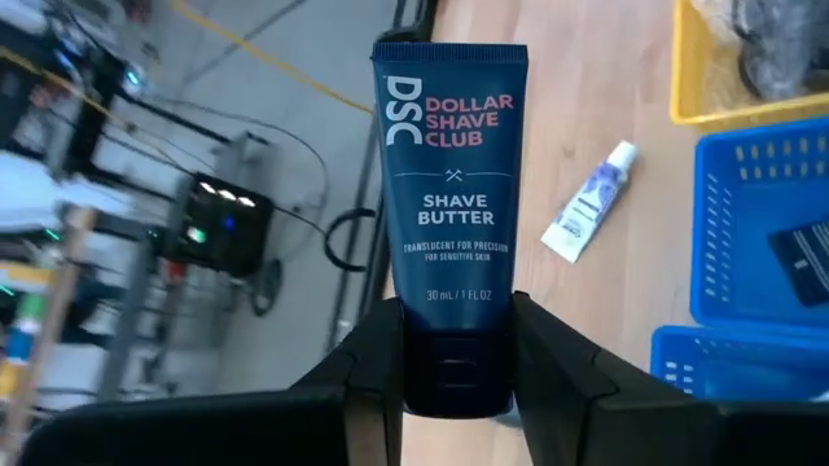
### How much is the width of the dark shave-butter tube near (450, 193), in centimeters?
The dark shave-butter tube near (450, 193): about 3.2 cm.

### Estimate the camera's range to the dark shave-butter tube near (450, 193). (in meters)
The dark shave-butter tube near (450, 193) sits about 0.105 m away.

